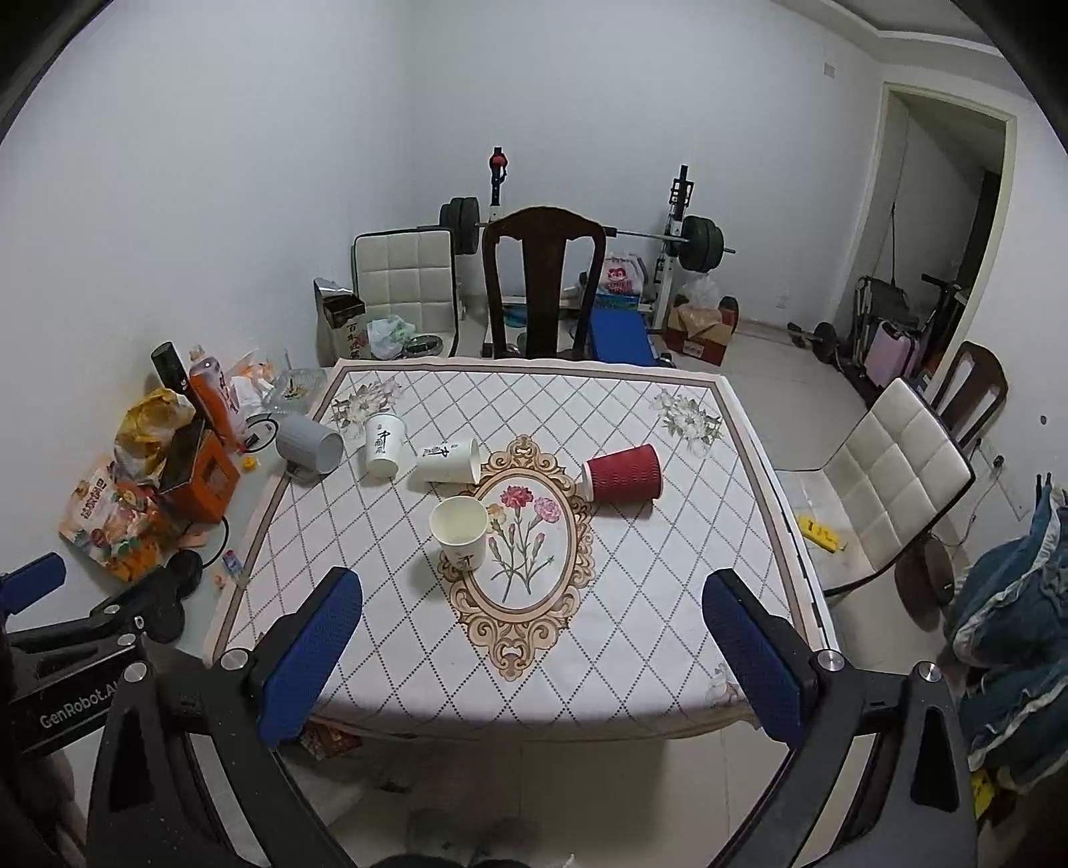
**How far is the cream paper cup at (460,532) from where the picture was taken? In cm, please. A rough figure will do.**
52 cm

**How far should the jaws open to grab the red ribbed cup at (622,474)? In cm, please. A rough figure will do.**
10 cm

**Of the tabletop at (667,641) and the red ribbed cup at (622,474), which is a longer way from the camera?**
the red ribbed cup

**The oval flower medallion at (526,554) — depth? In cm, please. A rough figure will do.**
57 cm

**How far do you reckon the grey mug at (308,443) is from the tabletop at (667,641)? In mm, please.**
616 mm

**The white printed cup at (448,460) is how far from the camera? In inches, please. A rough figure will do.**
24 in

